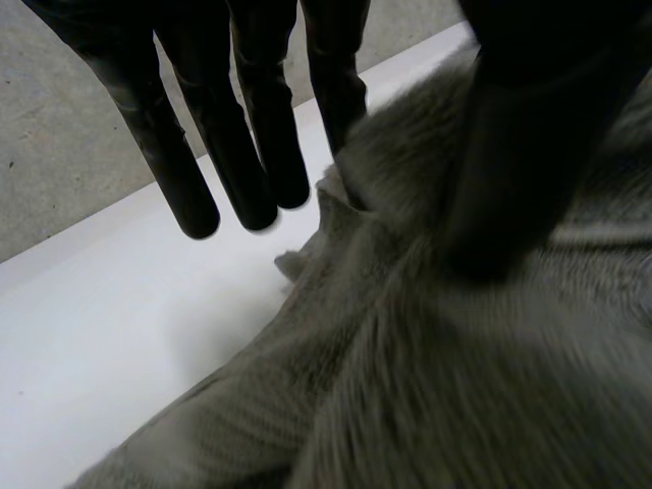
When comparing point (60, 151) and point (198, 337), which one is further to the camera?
point (60, 151)

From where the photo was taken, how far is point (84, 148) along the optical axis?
21.08 inches

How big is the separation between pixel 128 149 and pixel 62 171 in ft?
0.291

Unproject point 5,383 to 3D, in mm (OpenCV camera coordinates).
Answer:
(-199, 84, 246)

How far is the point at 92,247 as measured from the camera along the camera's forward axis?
0.423m

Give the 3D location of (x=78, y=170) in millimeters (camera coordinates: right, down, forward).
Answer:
(-337, -105, 539)

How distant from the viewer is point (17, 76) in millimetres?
481

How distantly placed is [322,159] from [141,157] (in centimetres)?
32.9

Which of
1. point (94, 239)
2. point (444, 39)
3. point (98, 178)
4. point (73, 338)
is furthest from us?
point (444, 39)

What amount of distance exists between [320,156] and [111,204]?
350 millimetres

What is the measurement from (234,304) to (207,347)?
0.106 ft

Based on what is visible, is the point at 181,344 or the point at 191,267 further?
the point at 191,267

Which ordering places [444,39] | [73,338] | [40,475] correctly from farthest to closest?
[444,39]
[73,338]
[40,475]

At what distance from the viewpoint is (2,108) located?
1.573ft

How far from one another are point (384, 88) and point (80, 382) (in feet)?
1.697

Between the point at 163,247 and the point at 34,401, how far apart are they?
15.2cm

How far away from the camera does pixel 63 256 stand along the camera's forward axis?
17.11 inches

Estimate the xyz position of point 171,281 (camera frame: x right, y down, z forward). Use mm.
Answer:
(-109, 24, 279)

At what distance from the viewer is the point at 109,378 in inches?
8.28

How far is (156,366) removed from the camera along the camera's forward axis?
8.01 inches

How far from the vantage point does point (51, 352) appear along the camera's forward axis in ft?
0.842

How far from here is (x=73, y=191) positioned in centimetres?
54.2

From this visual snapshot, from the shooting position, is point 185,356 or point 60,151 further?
point 60,151
